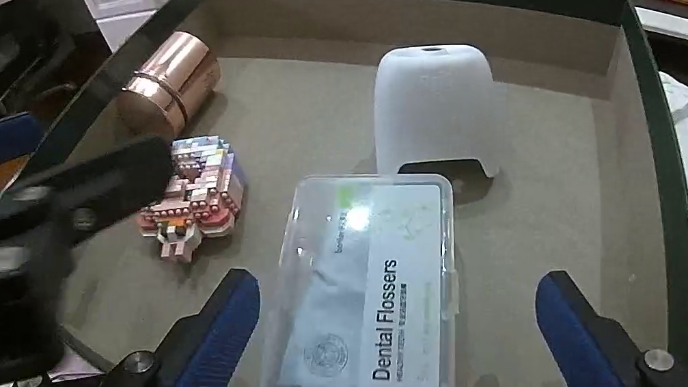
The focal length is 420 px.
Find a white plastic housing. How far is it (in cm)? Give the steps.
Position in the image: (438, 108)
Edges: (374, 108), (501, 111)
Size in pixels = √((501 - 374)² + (111 - 108)²) = 127 px
Actual size ≈ 5.5 cm
Distance = focal length · actual size / size in pixels = 420 · 5.5 / 127 = 18.2 cm
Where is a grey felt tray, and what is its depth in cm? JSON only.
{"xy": [649, 55], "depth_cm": 16.2}
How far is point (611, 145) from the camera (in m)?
0.197
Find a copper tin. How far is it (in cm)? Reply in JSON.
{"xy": [168, 91], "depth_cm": 20.1}
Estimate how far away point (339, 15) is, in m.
0.256
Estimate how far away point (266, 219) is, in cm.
18.7
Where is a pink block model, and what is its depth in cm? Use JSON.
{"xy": [197, 201], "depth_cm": 16.7}
